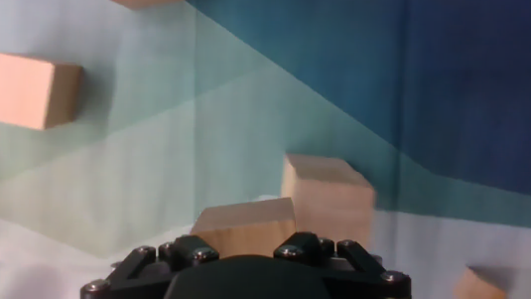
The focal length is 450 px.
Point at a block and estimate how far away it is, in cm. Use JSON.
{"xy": [29, 85], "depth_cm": 40.0}
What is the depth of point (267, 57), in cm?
44.8
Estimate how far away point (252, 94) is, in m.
0.45
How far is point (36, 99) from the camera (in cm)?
40.3
